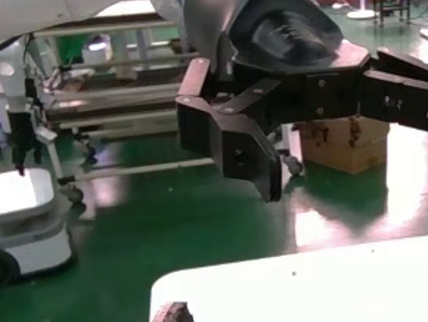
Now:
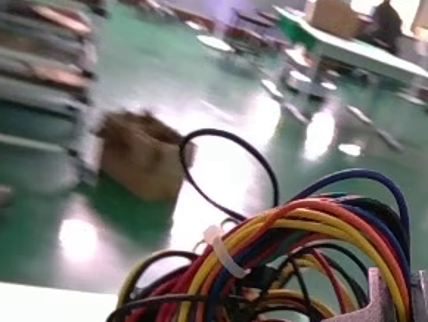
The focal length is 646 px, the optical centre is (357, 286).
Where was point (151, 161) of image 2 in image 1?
[350, 135]
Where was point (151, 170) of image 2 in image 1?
[352, 144]
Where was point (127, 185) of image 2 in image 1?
[334, 165]
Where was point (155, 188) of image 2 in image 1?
[362, 159]
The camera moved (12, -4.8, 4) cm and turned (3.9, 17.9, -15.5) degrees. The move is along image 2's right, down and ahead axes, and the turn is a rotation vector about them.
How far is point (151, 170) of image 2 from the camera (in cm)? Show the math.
Match in image 1: (352, 144)
Lens distortion: small
Corrected for the turn = (352, 144) rotated by (-3.9, -17.9, 15.5) degrees = (181, 160)
Shift in x = 181 - 151 = 30 px
Pixels from centre = 181 - 357 = -176 px
Depth = (focal length × move right - pixels from centre × move ahead) / shift = (646 × 12 - (-176) × 4) / 30 = (7752 - (-704)) / 30 = 8456 / 30 = 281.9 cm
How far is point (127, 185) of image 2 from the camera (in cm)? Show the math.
Match in image 1: (334, 165)
Lens distortion: small
Corrected for the turn = (334, 165) rotated by (-3.9, -17.9, 15.5) degrees = (156, 175)
Shift in x = 156 - 127 = 29 px
Pixels from centre = 156 - 357 = -201 px
Depth = (focal length × move right - pixels from centre × move ahead) / shift = (646 × 12 - (-201) × 4) / 29 = (7752 - (-804)) / 29 = 8556 / 29 = 295.0 cm
